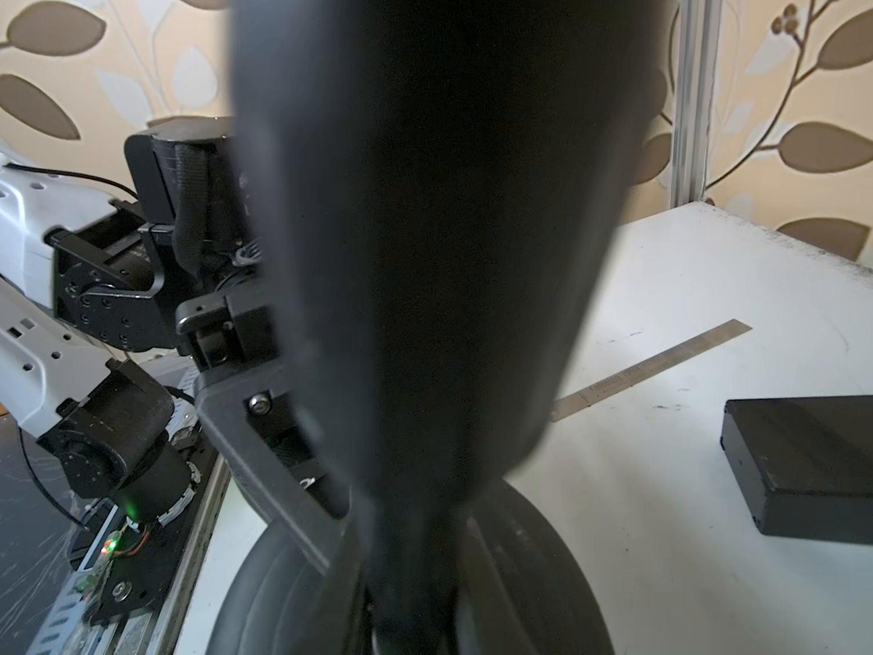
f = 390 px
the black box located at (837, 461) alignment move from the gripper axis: 25 cm to the right / 9 cm down
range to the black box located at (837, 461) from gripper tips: 29 cm
